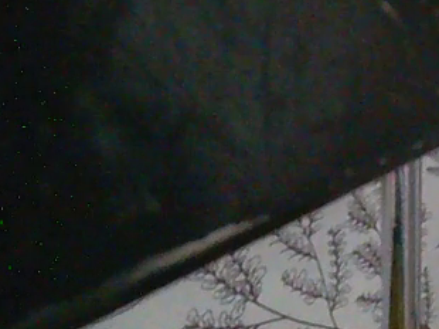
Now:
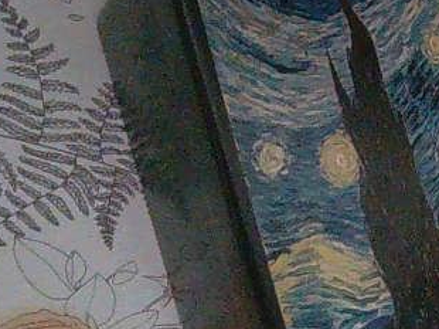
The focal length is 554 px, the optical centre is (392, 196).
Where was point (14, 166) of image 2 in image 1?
out of view
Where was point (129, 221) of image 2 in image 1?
out of view
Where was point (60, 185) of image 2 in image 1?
out of view
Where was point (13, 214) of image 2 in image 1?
out of view
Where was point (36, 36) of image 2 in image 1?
out of view
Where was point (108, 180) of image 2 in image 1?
out of view
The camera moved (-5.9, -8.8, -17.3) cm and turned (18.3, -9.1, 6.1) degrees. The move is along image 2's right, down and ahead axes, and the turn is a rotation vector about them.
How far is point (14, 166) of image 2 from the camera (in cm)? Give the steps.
Same point in image 1: out of view, so can't triangulate
Depth: about 18.1 cm
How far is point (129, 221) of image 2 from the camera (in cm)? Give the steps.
Same point in image 1: out of view, so can't triangulate
Depth: about 20.1 cm
